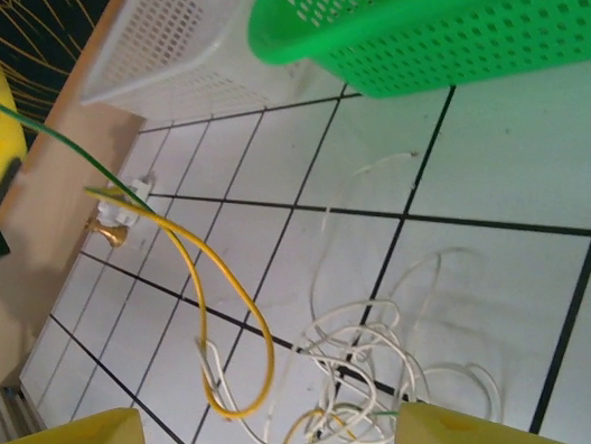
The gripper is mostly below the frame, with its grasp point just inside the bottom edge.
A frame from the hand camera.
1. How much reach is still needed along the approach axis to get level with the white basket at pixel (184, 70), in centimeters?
30.6 cm
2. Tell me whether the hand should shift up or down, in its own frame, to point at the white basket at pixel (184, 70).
up
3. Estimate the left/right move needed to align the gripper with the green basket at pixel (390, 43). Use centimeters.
7.0 cm right
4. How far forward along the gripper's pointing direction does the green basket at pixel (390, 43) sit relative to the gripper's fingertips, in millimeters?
202 mm
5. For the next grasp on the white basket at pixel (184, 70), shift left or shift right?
left
